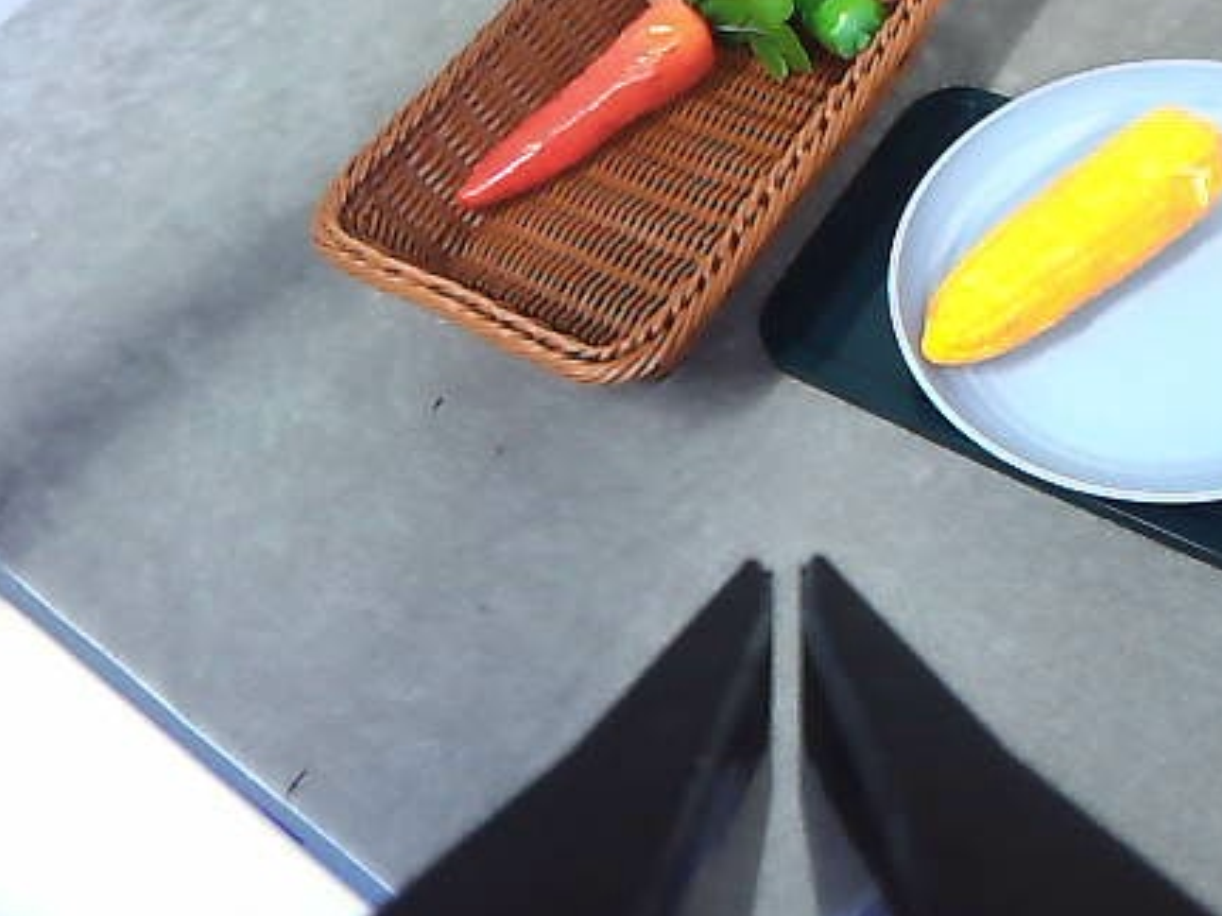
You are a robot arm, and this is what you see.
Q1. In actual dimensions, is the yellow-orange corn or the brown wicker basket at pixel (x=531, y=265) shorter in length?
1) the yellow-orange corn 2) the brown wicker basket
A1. 1)

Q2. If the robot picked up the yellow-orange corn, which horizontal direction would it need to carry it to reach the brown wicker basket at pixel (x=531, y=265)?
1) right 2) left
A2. 2)

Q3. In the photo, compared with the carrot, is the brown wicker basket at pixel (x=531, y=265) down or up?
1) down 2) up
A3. 1)

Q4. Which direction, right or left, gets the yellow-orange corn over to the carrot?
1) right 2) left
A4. 2)

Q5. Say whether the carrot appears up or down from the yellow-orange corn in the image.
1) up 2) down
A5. 1)

